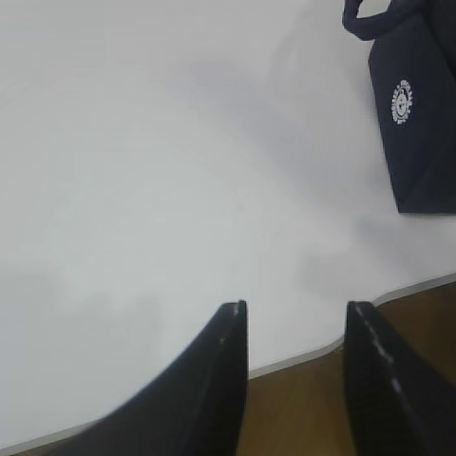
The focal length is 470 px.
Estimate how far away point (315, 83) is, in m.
0.481
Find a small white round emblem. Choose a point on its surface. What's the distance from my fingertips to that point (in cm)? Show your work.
Where the fingertips would meet: pixel (298, 350), depth ≈ 12.0 cm
Small white round emblem: pixel (404, 101), depth ≈ 36.3 cm
Ahead = object depth - fingertip depth = 36.3 - 12.0 = 24.3 cm
Right of the fingertips ≈ 8.7 cm
Down from the fingertips ≈ -12.2 cm
Distance = √(ahead² + right² + down²) = √(24.3² + 8.7² + (-12.2)²) = 28.5 cm
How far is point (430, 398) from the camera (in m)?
0.075
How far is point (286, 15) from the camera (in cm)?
55.6
